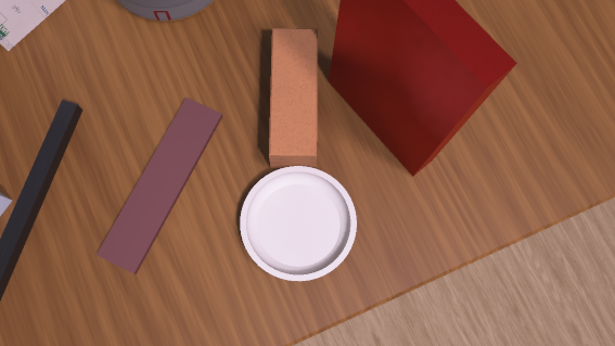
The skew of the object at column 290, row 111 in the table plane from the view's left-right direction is 90°.
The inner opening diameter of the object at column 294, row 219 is 5.5 cm.
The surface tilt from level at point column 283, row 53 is 0°.
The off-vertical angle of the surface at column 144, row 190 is 90°.
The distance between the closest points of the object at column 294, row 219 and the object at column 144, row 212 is 3.6 cm.
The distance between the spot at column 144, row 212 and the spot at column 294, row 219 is 8.0 cm.
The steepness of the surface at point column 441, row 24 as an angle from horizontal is 0°.
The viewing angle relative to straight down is 15°.
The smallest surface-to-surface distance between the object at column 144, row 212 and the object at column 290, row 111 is 2.8 cm.
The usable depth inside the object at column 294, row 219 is 0.8 cm.
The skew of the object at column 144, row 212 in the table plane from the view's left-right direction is 64°.
